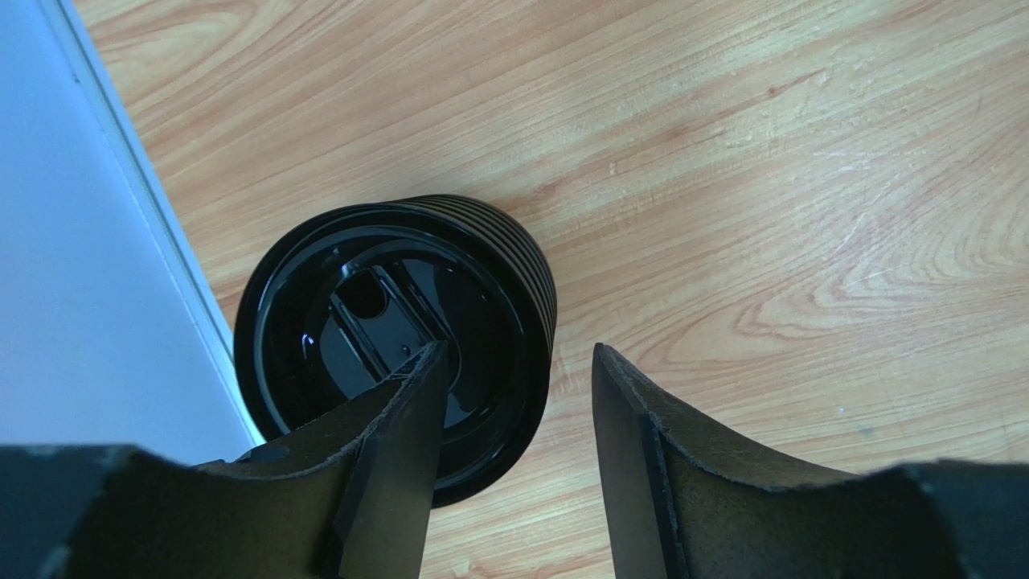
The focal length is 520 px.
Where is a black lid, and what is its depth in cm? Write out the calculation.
Pixel: (402, 274)
Edge pixels: (254, 272), (547, 390)
Size in the image = √((547 - 254)² + (390 - 272)²) = 316 px
Physical size ≈ 8.9 cm
Depth = focal length · physical size / size in the image = 520 · 8.9 / 316 = 14.6 cm
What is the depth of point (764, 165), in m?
0.201
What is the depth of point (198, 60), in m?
0.230
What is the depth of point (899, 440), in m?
0.214
